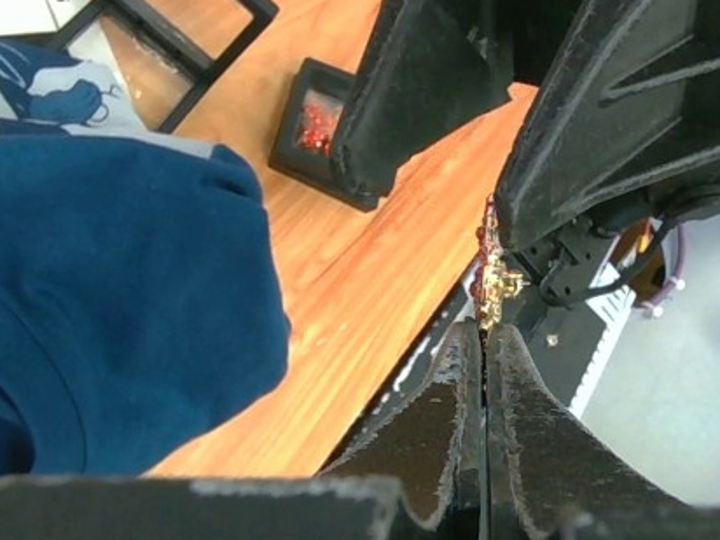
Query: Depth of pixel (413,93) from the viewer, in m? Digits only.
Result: 0.177
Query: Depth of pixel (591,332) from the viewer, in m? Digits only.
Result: 0.546
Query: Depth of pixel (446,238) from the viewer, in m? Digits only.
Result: 0.500
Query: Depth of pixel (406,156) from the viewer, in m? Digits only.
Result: 0.183
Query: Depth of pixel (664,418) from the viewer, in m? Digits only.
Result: 0.568
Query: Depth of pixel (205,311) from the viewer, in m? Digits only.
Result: 0.321
